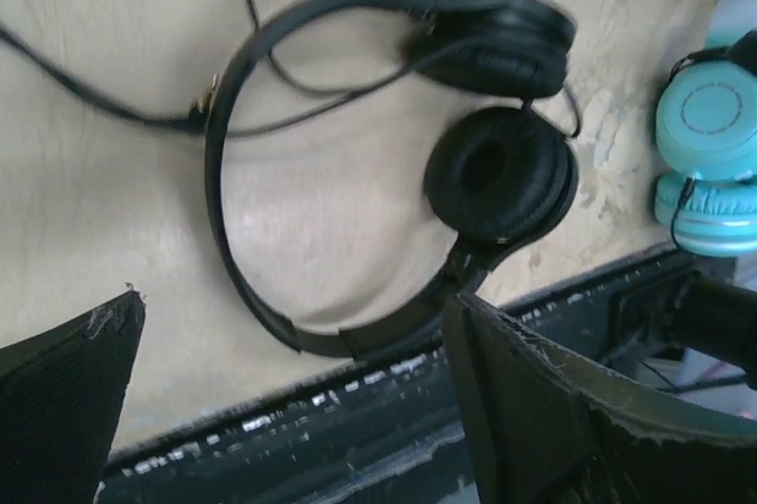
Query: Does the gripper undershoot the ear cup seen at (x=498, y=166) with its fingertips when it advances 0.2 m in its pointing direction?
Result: Nope
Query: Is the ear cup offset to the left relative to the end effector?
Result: Nope
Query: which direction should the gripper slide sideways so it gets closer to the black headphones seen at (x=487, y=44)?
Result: Right
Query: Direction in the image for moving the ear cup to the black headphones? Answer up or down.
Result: Up
